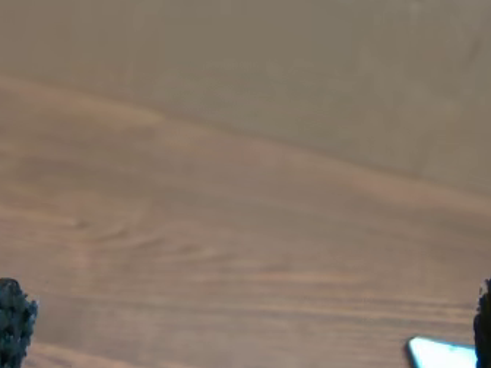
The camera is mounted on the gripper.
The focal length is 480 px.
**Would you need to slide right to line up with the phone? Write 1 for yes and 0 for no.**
1

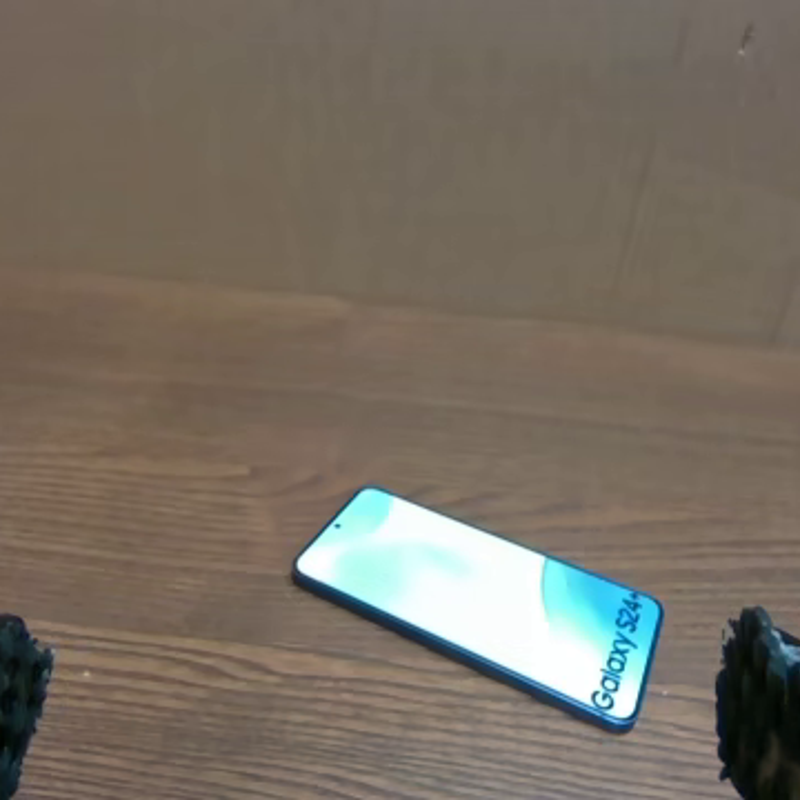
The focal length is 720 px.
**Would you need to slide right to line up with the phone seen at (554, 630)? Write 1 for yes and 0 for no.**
1

